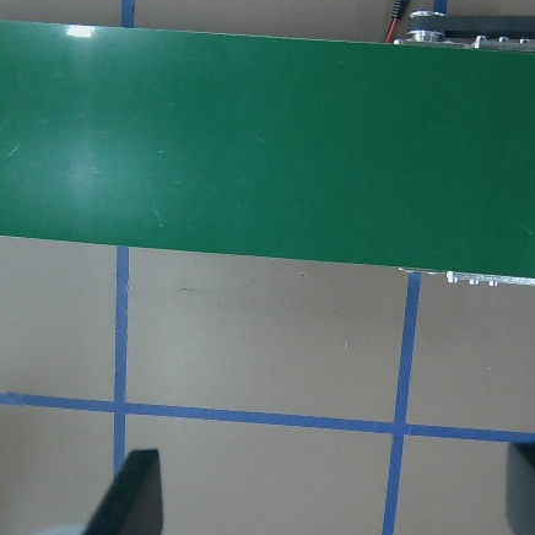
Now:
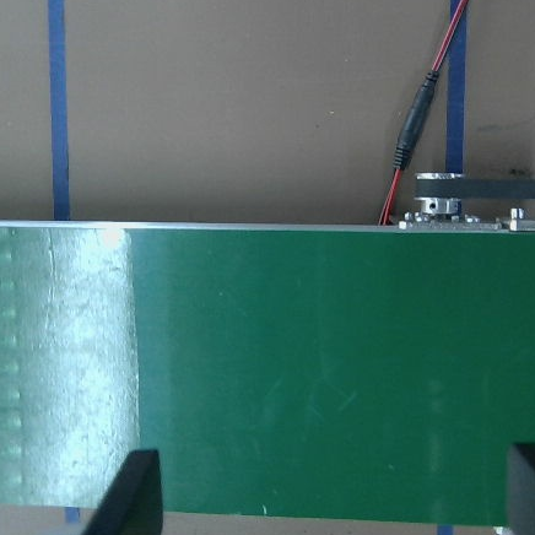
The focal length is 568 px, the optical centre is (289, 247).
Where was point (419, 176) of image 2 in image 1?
[411, 15]
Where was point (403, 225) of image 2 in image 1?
[397, 42]
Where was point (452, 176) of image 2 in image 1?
[436, 14]
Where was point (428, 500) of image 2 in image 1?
[402, 253]
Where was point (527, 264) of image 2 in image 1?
[486, 76]
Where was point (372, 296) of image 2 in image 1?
[371, 95]
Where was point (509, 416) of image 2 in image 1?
[465, 192]
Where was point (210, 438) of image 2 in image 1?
[243, 200]
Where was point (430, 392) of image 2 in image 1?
[408, 171]
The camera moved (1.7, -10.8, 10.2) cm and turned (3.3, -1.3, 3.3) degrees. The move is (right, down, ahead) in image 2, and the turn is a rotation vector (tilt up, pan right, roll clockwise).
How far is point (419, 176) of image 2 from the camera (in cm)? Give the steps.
In image 1: (411, 15)
Lens distortion: small
Corrected for the turn = (411, 15) rotated by (-3.3, 1.3, -3.3) degrees = (409, 44)
Disparity in y = 44 - 176 = -132 px
Pixels from centre = 44 - 247 = -203 px
Depth = (focal length · move down - pixels from centre · move ahead) / disparity = (568 · (-10.8) - (-203) · 10.2) / (-132) = (-6134.4 - (-2070.6)) / (-132) = -4063.8 / (-132) = 30.8 cm
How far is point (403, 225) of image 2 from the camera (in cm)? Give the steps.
In image 1: (397, 42)
Lens distortion: small
Corrected for the turn = (397, 42) rotated by (-3.3, 1.3, -3.3) degrees = (397, 71)
Disparity in y = 71 - 225 = -154 px
Pixels from centre = 71 - 247 = -176 px
Depth = (focal length · move down - pixels from centre · move ahead) / disparity = (568 · (-10.8) - (-176) · 10.2) / (-154) = (-6134.4 - (-1795.2)) / (-154) = -4339.2 / (-154) = 28.2 cm
